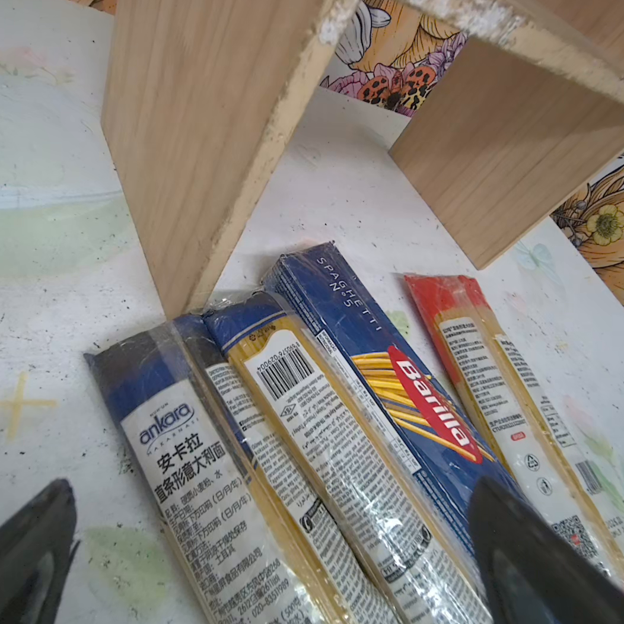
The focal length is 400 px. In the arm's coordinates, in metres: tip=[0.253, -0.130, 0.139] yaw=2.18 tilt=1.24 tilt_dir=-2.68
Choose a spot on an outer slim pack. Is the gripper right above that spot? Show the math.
Outer slim pack: pixel (437, 445)
Spot straight below the gripper: (153, 587)
Offset right in the picture ≈ 0.150 m
Offset up in the picture ≈ 0.067 m
Picture right, in the arm's axes = (cos(yaw), sin(yaw)) = (cos(2.18), sin(2.18)) = (-0.572, 0.820)
Picture up, in the arm's axes = (-sin(yaw), cos(yaw)) = (-0.820, -0.572)
Move = offset right × picture right + offset up × picture up = 0.150 × (-0.572, 0.820) + 0.067 × (-0.820, -0.572) = (-0.141, 0.085) m
Goal = tip + move = (0.253, -0.130) + (-0.141, 0.085) = (0.112, -0.045) m
Length of the move = √((-0.141)² + 0.085²) = 0.165 m
Lined up (within 0.02 m)? 0.165 ≥ 0.02, so no
